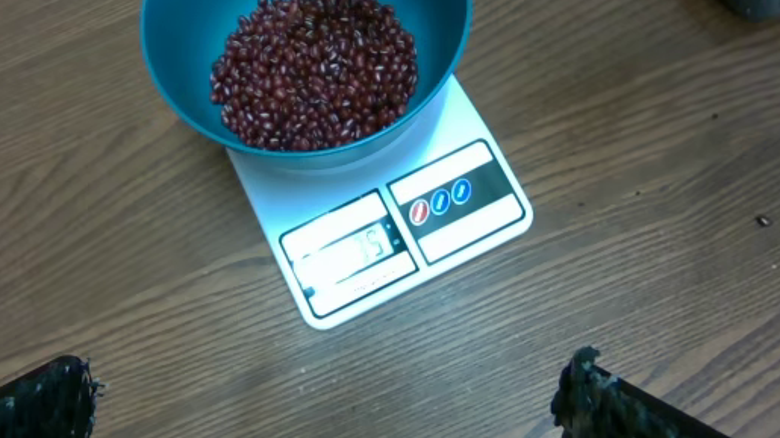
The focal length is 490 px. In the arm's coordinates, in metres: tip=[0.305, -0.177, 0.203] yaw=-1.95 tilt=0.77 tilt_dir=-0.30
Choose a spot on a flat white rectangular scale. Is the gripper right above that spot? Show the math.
Flat white rectangular scale: at (399, 265)
Where the gripper would land: (354, 374)
Error right in the image ≈ 0.027 m
Error up in the image ≈ 0.061 m
Image right, in the arm's axes = (cos(yaw), sin(yaw)) = (cos(-1.95), sin(-1.95)) = (-0.370, -0.929)
Image up, in the arm's axes = (-sin(yaw), cos(yaw)) = (0.929, -0.370)
Move = error right × image right + error up × image up = 0.027 × (-0.370, -0.929) + 0.061 × (0.929, -0.370) = (0.047, -0.048) m
New position = tip + move = (0.305, -0.177) + (0.047, -0.048) = (0.352, -0.225) m
Length of the move = √(0.047² + (-0.048)²) = 0.067 m
Lined up (within 0.02 m)? 0.067 ≥ 0.02, so no
